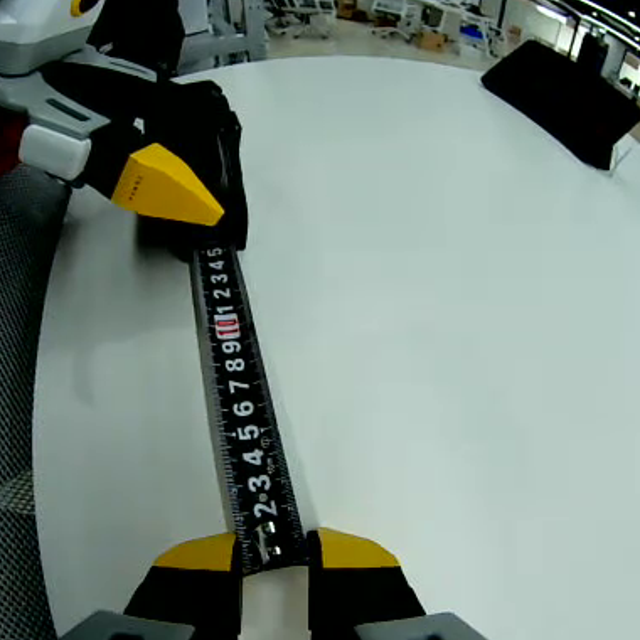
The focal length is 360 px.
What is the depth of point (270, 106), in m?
0.288
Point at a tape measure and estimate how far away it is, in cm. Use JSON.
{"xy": [251, 465], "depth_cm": 11.7}
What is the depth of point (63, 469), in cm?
14.2
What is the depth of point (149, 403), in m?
0.156
